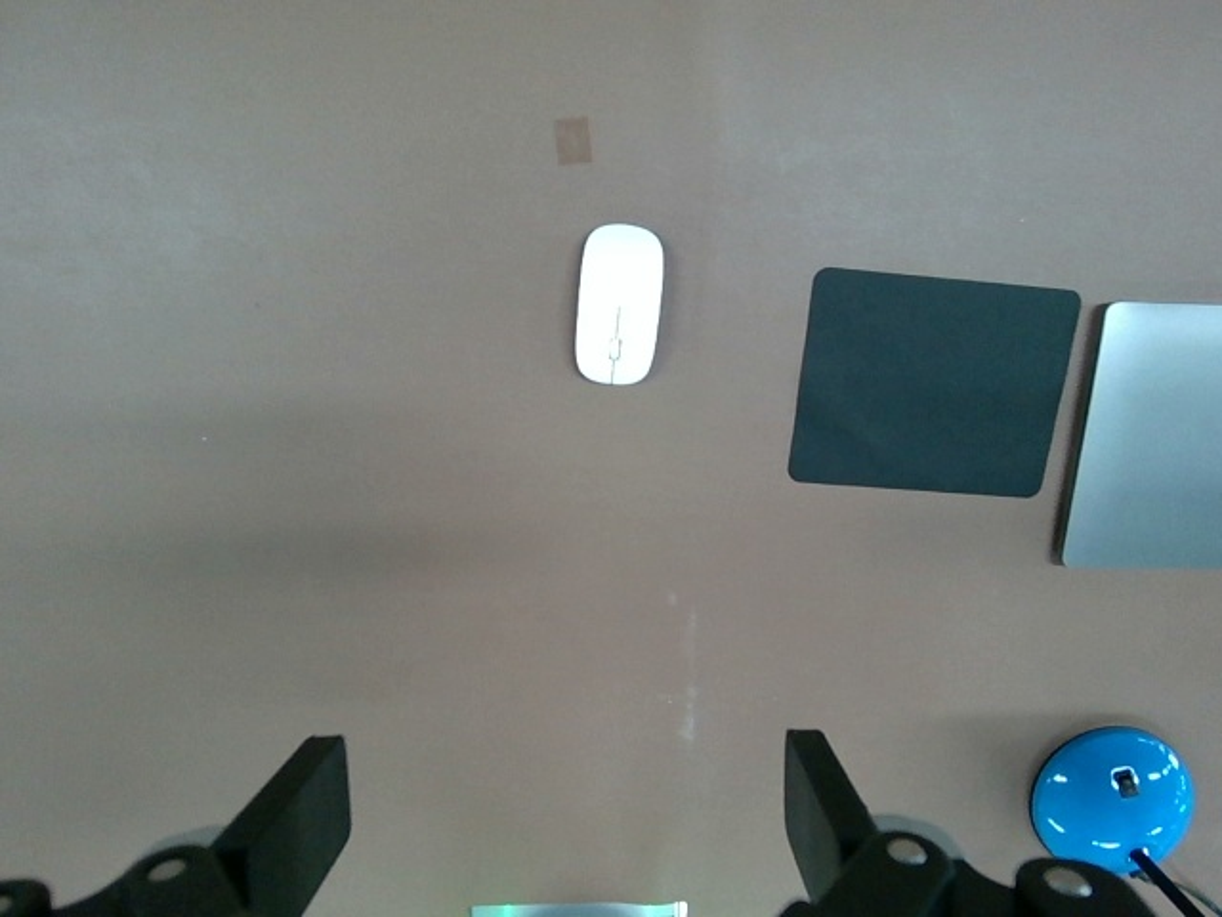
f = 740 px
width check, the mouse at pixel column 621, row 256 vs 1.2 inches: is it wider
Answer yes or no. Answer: yes
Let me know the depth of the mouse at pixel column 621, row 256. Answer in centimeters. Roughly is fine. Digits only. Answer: 52
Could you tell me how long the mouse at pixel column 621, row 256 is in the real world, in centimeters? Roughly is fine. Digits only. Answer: 11
